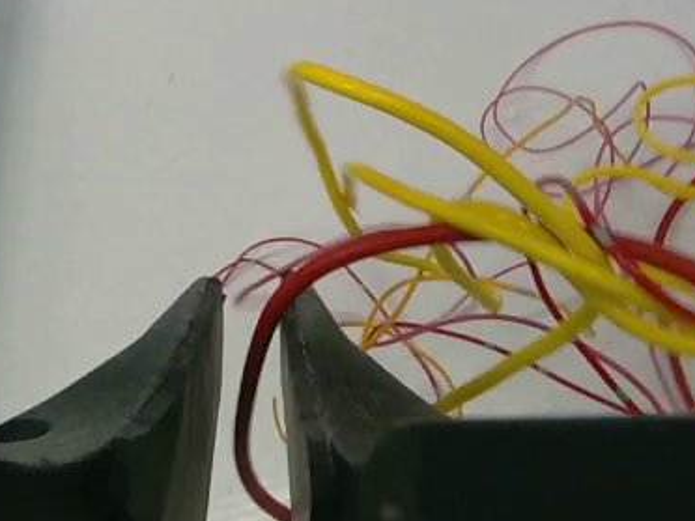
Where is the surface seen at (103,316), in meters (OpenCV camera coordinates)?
(-0.123, 0.028, 0.367)

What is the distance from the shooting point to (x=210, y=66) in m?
0.39

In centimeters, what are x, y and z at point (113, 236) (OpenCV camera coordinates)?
(-12.4, -1.3, 38.0)

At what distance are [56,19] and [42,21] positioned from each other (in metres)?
0.01

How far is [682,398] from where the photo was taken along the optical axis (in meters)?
0.25

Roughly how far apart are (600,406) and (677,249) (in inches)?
2.36

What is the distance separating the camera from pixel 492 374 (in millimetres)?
272

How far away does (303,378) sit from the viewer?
0.310 ft

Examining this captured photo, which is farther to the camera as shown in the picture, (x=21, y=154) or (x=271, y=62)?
(x=21, y=154)

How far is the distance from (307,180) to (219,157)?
55 millimetres

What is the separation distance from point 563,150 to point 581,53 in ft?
0.14

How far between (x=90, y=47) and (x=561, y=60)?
0.923ft

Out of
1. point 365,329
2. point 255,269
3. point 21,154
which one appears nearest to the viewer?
point 365,329

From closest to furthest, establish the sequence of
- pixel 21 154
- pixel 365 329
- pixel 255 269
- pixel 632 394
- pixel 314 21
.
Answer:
pixel 632 394, pixel 365 329, pixel 255 269, pixel 314 21, pixel 21 154

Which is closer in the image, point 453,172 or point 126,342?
point 453,172

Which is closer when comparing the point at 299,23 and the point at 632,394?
the point at 632,394

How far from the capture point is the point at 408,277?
11.97 inches

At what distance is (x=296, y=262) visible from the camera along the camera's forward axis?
327 millimetres

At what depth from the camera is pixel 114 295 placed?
0.37 m

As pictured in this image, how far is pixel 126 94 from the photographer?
0.41m

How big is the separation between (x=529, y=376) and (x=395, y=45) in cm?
16.0

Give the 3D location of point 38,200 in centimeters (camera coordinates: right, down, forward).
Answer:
(-18.0, -3.4, 41.2)

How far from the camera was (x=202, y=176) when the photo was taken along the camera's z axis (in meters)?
0.36
